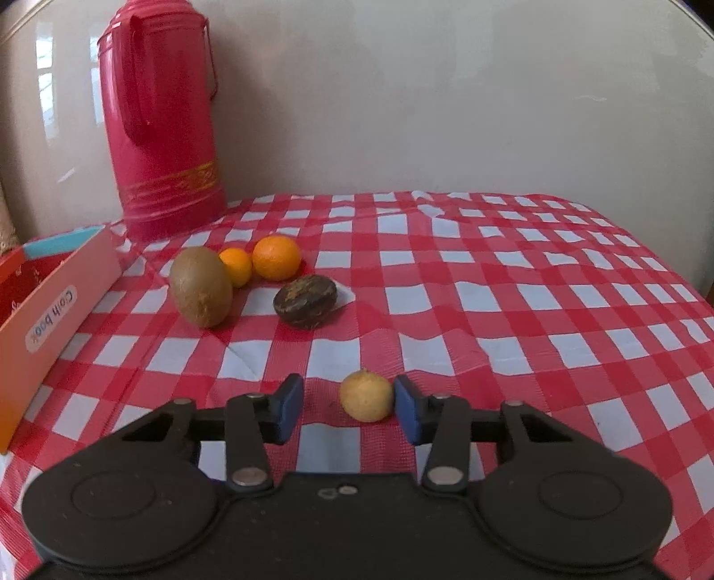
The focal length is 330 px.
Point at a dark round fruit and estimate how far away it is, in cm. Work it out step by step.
Location: (306, 301)
Edge pixels: (279, 317), (337, 287)
Size in pixels = sqrt((337 - 279)**2 + (317 - 287)**2) = 65 px
Real size ~ 4.2 cm
Distance = focal length * real size / size in pixels = 330 * 4.2 / 65 = 21.3 cm
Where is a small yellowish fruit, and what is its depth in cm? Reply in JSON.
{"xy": [366, 396], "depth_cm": 14.7}
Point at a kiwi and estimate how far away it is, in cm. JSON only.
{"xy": [202, 287], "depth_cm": 19.7}
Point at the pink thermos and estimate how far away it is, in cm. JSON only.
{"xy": [163, 121], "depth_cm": 29.1}
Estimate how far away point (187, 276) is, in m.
0.197
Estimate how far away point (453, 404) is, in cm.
8.8
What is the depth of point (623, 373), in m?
0.161
